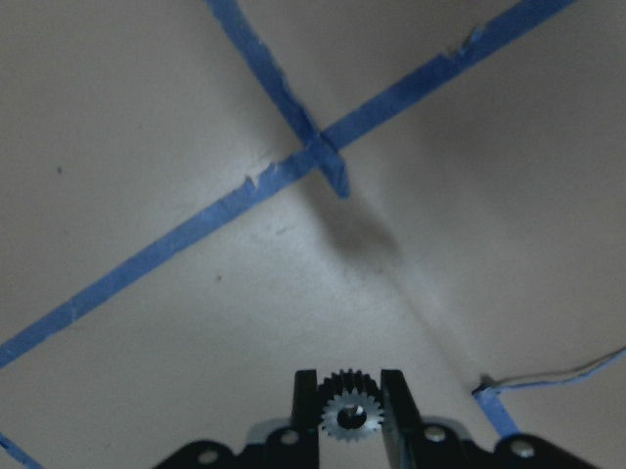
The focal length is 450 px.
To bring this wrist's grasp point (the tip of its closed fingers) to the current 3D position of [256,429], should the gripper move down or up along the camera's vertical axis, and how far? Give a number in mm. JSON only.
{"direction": "down", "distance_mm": 43}

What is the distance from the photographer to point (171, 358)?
0.222 metres

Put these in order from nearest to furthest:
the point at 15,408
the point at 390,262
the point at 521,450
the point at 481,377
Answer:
the point at 521,450 → the point at 390,262 → the point at 481,377 → the point at 15,408

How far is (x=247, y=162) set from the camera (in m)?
0.179

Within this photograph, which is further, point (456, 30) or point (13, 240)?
point (13, 240)

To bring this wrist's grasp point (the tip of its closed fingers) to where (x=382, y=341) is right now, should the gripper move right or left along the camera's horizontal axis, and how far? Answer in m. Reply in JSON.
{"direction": "right", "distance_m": 0.020}

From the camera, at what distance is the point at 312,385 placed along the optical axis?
14.5cm

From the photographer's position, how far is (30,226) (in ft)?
0.642

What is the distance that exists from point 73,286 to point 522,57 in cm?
20.8

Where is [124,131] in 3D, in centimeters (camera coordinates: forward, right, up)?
(17.6, -7.4, 4.0)

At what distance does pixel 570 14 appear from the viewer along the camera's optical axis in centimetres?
15.2

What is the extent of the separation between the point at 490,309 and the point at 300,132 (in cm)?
11.4

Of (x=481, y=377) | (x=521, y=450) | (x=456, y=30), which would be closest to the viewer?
(x=521, y=450)

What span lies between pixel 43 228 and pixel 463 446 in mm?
184

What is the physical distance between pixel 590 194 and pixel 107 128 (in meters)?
0.190

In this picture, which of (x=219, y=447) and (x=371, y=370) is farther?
(x=371, y=370)

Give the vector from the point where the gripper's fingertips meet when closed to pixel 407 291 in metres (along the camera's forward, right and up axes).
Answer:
(0.040, 0.029, 0.033)

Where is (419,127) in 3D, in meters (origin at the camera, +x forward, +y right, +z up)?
(0.170, 0.039, 0.040)

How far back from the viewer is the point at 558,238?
0.610ft

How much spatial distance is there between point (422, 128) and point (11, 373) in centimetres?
23.4

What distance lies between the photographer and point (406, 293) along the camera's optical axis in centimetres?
20.0

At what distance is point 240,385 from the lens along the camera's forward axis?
22.7 centimetres

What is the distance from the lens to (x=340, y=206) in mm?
185

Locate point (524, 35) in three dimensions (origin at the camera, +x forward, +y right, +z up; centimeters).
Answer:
(15.5, 7.2, 6.8)

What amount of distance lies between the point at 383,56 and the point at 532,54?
2.03 inches

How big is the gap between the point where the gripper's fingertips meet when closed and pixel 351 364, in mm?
59

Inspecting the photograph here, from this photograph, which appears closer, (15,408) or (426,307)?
(426,307)
